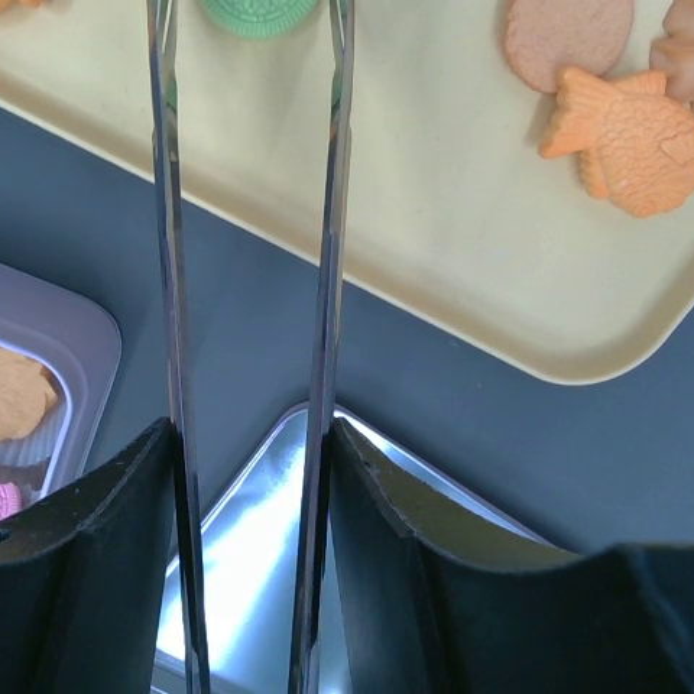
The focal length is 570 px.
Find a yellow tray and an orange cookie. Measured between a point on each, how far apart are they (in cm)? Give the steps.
Yellow tray: at (476, 234), depth ≈ 21.5 cm
Orange cookie: at (550, 35), depth ≈ 18.3 cm
Offset across the image ≈ 6.1 cm
Depth offset = 21.5 - 18.3 = 3.2 cm
Straight-line distance = √(offset across the image² + depth offset²) = √(6.1² + 3.2²) = 6.9 cm
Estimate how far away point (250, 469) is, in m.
0.258
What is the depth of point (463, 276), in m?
0.221
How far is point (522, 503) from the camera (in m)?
0.261
